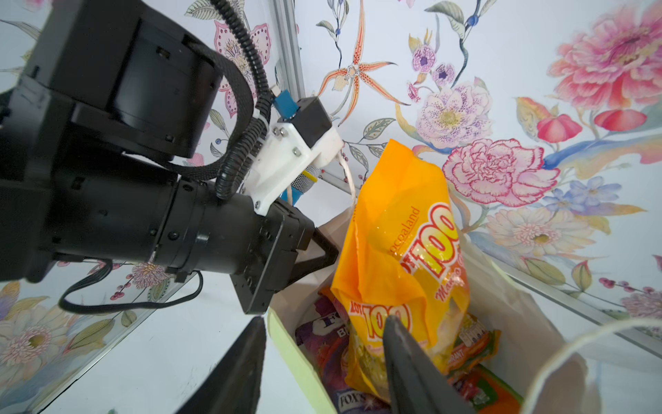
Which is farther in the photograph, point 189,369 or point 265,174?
point 189,369

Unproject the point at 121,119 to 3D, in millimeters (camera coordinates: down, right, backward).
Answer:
(-31, -88, -101)

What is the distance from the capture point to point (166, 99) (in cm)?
10.8

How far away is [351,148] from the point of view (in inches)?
23.21

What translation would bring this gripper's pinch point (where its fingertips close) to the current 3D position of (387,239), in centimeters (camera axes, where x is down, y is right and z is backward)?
(-2.1, 4.9, -7.5)

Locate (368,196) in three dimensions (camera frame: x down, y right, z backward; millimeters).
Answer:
(0, 34, -171)

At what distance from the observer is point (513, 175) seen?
38.7 cm

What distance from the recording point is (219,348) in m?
0.40

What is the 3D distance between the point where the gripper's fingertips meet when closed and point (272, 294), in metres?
0.07

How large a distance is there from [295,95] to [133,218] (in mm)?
512

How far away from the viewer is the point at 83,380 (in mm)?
388

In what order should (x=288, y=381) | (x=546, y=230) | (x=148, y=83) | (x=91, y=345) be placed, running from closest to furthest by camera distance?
(x=148, y=83), (x=288, y=381), (x=546, y=230), (x=91, y=345)

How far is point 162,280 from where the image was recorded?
1.675 ft

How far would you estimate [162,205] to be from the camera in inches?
5.07

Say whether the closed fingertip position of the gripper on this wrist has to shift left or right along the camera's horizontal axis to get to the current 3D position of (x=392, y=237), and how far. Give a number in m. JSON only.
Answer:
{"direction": "right", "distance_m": 0.053}

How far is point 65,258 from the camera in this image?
113 mm

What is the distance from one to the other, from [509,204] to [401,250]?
375 millimetres

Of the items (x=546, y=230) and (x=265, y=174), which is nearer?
(x=265, y=174)

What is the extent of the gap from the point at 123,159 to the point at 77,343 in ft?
1.78

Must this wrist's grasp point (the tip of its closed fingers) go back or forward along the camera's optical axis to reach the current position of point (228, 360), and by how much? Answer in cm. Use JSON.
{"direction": "back", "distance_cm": 2.5}

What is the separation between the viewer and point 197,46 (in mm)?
110

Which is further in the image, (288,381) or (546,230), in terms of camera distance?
(546,230)

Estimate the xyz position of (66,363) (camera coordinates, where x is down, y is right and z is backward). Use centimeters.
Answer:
(29.0, -47.1, -42.6)

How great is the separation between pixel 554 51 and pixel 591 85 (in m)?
0.06

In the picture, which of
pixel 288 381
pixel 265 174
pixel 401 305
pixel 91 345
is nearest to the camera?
pixel 401 305

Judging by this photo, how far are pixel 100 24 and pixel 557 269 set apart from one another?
2.100 feet

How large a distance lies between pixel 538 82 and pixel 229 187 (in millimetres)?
404
